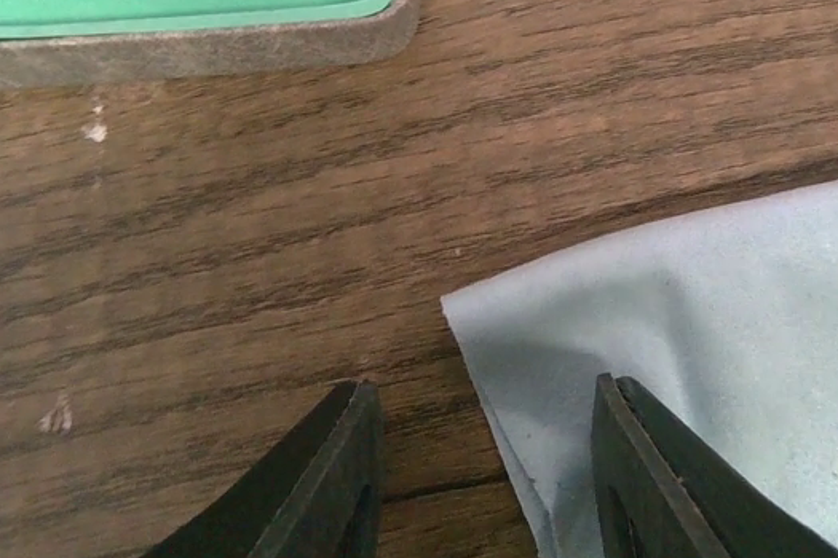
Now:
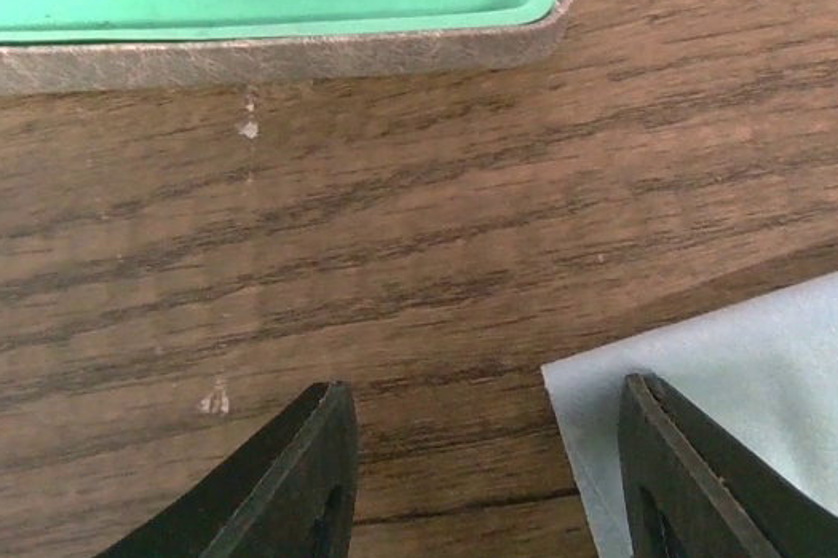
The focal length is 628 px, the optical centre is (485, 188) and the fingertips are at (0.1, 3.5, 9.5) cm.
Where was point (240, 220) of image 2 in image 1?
[85, 227]
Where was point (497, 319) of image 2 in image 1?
[353, 318]
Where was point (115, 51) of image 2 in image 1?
out of view
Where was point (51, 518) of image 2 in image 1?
out of view
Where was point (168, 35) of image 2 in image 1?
out of view
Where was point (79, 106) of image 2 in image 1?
out of view
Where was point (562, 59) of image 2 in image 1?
[419, 54]
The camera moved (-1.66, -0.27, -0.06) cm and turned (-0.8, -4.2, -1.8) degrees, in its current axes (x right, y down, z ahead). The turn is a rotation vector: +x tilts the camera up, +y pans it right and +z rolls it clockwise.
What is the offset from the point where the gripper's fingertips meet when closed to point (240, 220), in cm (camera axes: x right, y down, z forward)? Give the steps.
In image 1: (85, 227)
Lens distortion: small
Without the rotation = (85, 227) rotated by (0.8, 4.2, 1.8) degrees = (146, 205)
Disparity in x = 146 - 240 = -94 px
Pixels from centre = 146 - 485 = -339 px
Depth = (focal length · move right - pixels from centre · move ahead) / disparity = (628 · (-1.66) - (-339) · (-0.06)) / (-94) = (-1042.48 - 20.34) / (-94) = -1062.82 / (-94) = 11.3 cm
Right of the camera = (x - centre x) · depth / focal length = (240 - 485) · 11.3 / 628 = -4.4 cm
Down from the camera = (y - centre y) · depth / focal length = (220 - 188) · 11.3 / 628 = 0.6 cm
Offset = (right, down, depth) - fingertips = (-4.4, 0.6, 11.3) - (0.1, 3.5, 9.5) = (-4.5, -2.9, 1.8) cm
Between the fingers? no
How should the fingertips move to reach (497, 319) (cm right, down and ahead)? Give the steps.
In image 1: (353, 318)
Lens distortion: small
Without the rotation = (353, 318) rotated by (0.8, 4.2, 1.8) degrees = (397, 304)
Disparity in x = 397 - 497 = -100 px
Pixels from centre = 397 - 485 = -88 px
Depth = (focal length · move right - pixels from centre · move ahead) / disparity = (628 · (-1.66) - (-88) · (-0.06)) / (-100) = (-1042.48 - 5.28) / (-100) = -1047.76 / (-100) = 10.5 cm
Right of the camera = (x - centre x) · depth / focal length = (497 - 485) · 10.5 / 628 = 0.2 cm
Down from the camera = (y - centre y) · depth / focal length = (319 - 188) · 10.5 / 628 = 2.2 cm
Offset = (right, down, depth) - fingertips = (0.2, 2.2, 10.5) - (0.1, 3.5, 9.5) = (0.1, -1.3, 1.0) cm
Between the fingers? maybe
